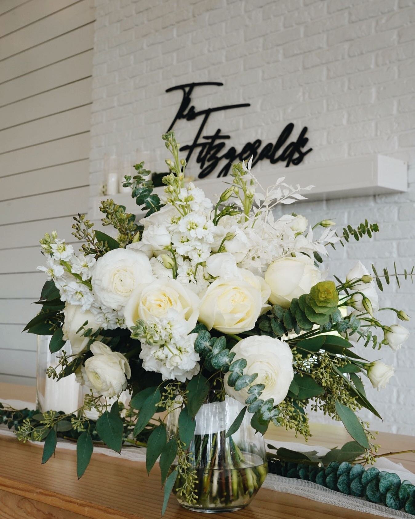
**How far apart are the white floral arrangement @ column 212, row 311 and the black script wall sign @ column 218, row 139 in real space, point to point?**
253.1 cm.

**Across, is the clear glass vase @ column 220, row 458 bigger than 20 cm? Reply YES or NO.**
NO.

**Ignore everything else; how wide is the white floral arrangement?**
46.6 cm.

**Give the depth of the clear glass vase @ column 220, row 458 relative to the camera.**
114.0 cm.

